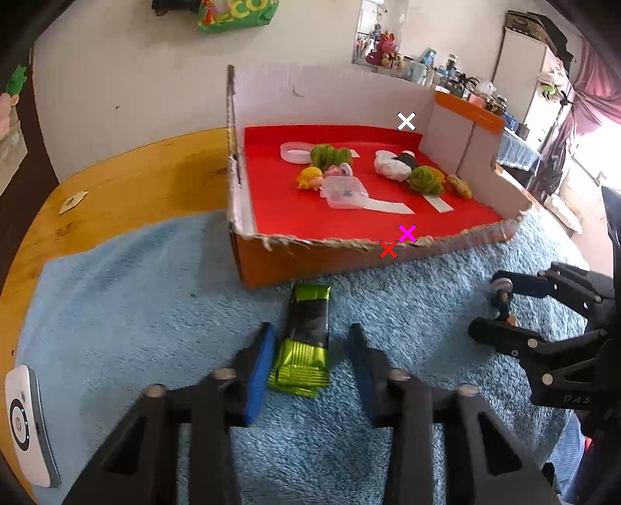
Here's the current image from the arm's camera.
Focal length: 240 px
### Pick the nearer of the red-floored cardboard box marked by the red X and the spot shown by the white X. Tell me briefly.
The red-floored cardboard box marked by the red X, I think.

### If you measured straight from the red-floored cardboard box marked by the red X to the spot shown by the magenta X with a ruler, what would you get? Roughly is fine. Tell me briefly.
I'd say 8 cm.

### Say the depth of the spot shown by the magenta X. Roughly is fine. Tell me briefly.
18 cm, roughly.

